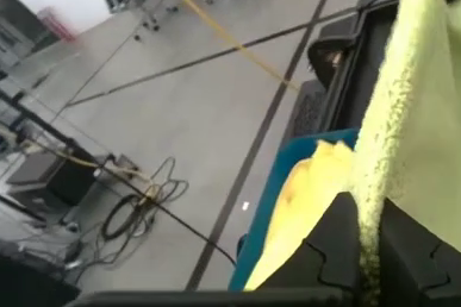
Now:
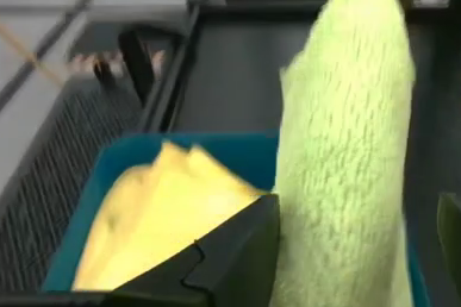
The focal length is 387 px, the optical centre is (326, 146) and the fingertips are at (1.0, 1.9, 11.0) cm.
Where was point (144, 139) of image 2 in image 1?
[305, 139]
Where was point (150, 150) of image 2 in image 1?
[310, 147]
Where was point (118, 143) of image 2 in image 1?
[289, 144]
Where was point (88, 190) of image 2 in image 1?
[271, 181]
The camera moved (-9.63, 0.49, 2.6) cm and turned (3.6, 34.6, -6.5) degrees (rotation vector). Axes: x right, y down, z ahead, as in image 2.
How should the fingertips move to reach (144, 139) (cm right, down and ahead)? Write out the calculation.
In image 1: (305, 139)
Lens distortion: small
Corrected for the turn = (305, 139) rotated by (-3.6, -34.6, 6.5) degrees = (27, 146)
Shift in x = 27 - 144 = -117 px
Pixels from centre = 27 - 326 = -299 px
Depth = (focal length * move right - pixels from centre * move ahead) / shift = (387 * (-9.63) - (-299) * 2.6) / (-117) = (-3726.81 - (-777.4)) / (-117) = -2949.41 / (-117) = 25.2 cm
Right of the camera = (x - centre x) * depth / focal length = (144 - 326) * 25.2 / 387 = -11.9 cm
Down from the camera = (y - centre y) * depth / focal length = (139 - 146) * 25.2 / 387 = -0.5 cm
Offset = (right, down, depth) - fingertips = (-11.9, -0.5, 25.2) - (1.0, 1.9, 11.0) = (-12.9, -2.4, 14.2) cm
Between the fingers? no
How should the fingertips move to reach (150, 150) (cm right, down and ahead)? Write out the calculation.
In image 1: (310, 147)
Lens distortion: small
Corrected for the turn = (310, 147) rotated by (-3.6, -34.6, 6.5) degrees = (33, 157)
Shift in x = 33 - 150 = -117 px
Pixels from centre = 33 - 326 = -293 px
Depth = (focal length * move right - pixels from centre * move ahead) / shift = (387 * (-9.63) - (-293) * 2.6) / (-117) = (-3726.81 - (-761.8)) / (-117) = -2965.01 / (-117) = 25.3 cm
Right of the camera = (x - centre x) * depth / focal length = (150 - 326) * 25.3 / 387 = -11.5 cm
Down from the camera = (y - centre y) * depth / focal length = (150 - 146) * 25.3 / 387 = 0.3 cm
Offset = (right, down, depth) - fingertips = (-11.5, 0.3, 25.3) - (1.0, 1.9, 11.0) = (-12.5, -1.6, 14.3) cm
Between the fingers? no
